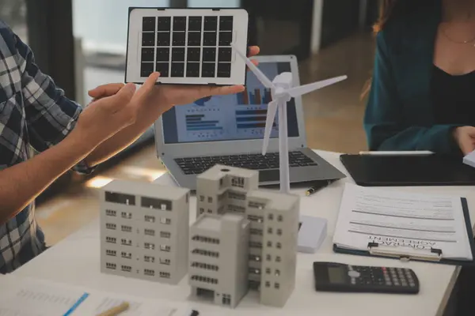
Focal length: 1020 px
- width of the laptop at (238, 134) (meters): 0.297
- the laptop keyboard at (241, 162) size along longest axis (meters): 0.266
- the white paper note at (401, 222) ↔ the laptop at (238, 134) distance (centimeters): 44.1
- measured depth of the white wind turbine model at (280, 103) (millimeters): 1674
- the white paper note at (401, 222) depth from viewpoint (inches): 69.4
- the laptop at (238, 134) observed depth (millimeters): 2065
